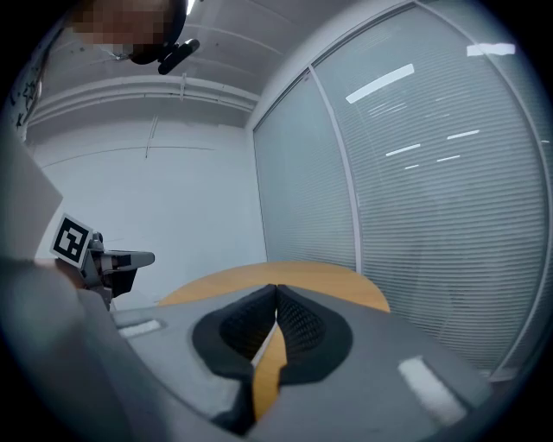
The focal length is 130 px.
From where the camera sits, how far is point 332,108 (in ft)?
2.35

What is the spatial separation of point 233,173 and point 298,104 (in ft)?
3.87

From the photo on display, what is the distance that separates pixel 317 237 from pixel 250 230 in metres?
1.01

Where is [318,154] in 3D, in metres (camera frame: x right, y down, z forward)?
(0.304, -0.489, 0.884)

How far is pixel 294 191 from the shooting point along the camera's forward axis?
3.708ft

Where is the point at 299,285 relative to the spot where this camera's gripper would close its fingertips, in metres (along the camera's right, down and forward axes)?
(0.112, 0.259, 0.473)

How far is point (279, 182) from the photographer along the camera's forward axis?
1289 millimetres

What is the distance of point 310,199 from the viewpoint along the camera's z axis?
0.99 metres

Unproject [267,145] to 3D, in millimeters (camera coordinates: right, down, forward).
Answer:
(-117, -879, 1412)

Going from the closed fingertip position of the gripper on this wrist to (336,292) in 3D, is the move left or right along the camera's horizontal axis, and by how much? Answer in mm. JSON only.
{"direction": "right", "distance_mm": 247}

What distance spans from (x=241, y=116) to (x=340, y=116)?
77.98 inches

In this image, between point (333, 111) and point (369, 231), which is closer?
point (369, 231)

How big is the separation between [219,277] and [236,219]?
0.95 metres

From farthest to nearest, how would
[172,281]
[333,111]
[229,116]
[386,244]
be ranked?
[229,116], [172,281], [333,111], [386,244]

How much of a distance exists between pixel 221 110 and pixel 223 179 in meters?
1.37

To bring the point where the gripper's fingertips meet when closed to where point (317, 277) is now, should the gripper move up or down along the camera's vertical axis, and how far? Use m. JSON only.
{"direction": "down", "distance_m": 0.250}

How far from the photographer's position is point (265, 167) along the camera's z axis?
4.820 feet

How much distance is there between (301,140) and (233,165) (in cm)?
112.0

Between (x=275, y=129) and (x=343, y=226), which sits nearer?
(x=343, y=226)

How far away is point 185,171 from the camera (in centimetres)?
137.7

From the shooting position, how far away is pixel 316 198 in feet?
3.08

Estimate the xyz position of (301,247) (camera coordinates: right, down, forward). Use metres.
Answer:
(0.212, 0.236, 1.099)

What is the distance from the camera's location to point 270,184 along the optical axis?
4.622ft

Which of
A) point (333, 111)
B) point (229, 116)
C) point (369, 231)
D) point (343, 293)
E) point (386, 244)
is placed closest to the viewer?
point (343, 293)

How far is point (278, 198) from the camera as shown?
51.84 inches

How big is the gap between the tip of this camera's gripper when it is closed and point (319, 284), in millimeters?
556

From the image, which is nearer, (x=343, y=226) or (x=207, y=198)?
(x=343, y=226)
